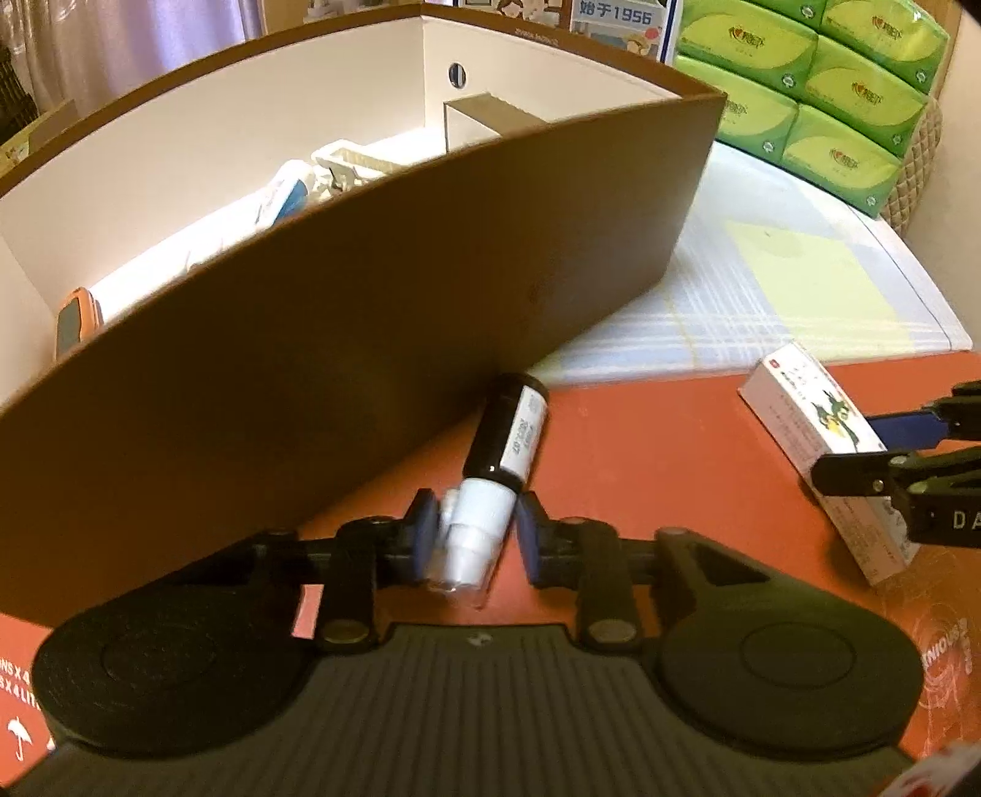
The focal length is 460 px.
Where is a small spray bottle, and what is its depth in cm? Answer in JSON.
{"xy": [478, 510], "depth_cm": 14.2}
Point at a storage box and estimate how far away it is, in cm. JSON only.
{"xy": [791, 394], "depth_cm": 17.1}
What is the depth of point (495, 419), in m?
0.164
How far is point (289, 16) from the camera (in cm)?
24.3
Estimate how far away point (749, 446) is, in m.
0.186
